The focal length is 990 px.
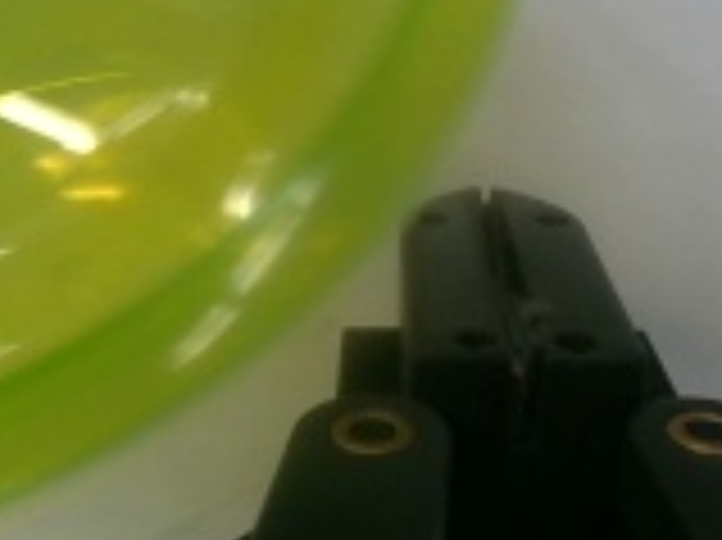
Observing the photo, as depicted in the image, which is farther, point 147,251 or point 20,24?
point 20,24

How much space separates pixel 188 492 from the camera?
10.1 cm

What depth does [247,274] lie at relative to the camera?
0.12 meters

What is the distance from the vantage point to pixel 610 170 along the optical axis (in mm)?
135

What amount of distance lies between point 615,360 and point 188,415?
0.05 meters

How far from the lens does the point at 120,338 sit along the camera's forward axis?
114 mm

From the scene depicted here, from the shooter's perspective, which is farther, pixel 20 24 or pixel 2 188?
pixel 20 24

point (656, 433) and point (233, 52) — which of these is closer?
point (656, 433)

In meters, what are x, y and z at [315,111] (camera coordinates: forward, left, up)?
(0.132, 0.006, 0.021)

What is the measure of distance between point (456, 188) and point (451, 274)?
0.118ft

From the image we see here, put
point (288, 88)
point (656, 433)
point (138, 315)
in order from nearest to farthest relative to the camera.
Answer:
point (656, 433) < point (138, 315) < point (288, 88)

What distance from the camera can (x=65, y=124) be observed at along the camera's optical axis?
138 millimetres

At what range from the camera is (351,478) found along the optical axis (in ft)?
0.23

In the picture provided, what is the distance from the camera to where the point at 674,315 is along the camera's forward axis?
124mm

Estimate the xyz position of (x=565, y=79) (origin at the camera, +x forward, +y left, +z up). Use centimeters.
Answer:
(14.4, -3.0, 2.8)

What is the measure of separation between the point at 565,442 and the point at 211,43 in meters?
0.09

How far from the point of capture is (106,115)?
0.453ft

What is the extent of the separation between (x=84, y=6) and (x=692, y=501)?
0.12 m

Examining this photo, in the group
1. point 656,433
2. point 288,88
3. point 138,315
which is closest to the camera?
point 656,433

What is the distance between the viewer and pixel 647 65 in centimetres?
14.3

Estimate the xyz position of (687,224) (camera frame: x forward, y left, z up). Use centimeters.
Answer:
(13.0, -4.3, 0.6)

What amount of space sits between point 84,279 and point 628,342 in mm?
68

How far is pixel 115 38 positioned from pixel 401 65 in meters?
0.04
